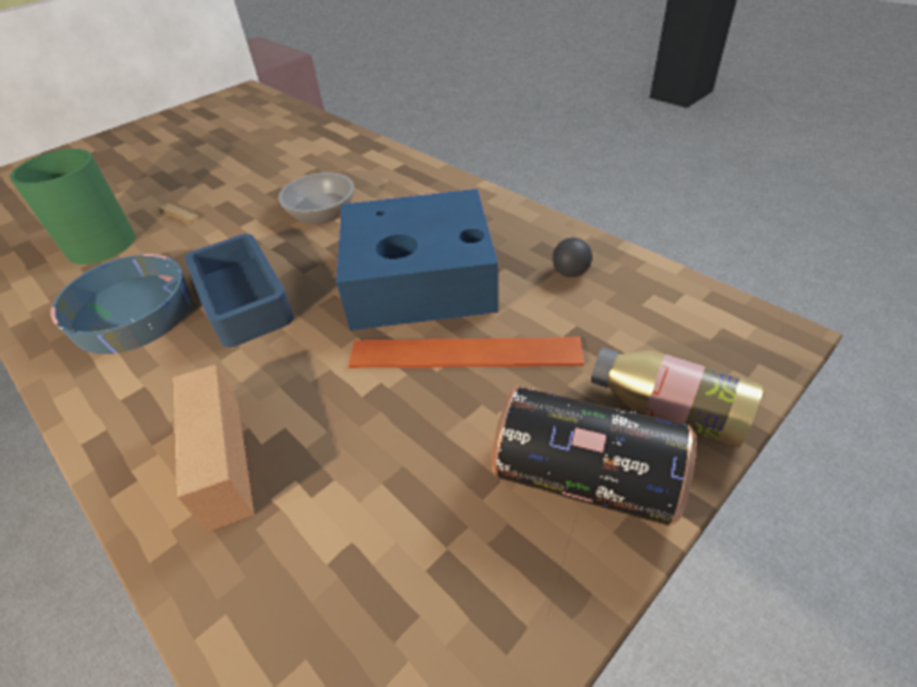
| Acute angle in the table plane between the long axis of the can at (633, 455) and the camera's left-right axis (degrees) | 20 |
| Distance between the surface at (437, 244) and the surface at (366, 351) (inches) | 4.7 |
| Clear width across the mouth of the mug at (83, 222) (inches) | 2.8 |
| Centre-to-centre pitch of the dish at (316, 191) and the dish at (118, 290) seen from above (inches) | 9.5 |
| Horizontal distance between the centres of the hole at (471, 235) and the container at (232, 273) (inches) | 9.3 |
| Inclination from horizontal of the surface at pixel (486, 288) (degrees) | 90 |
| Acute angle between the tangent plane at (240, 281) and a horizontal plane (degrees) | 0 |
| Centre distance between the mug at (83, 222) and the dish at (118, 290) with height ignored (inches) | 6.3 |
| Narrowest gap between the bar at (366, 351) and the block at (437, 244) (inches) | 0.7 |
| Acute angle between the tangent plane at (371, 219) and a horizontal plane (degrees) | 2 |
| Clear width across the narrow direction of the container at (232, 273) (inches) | 2.3 |
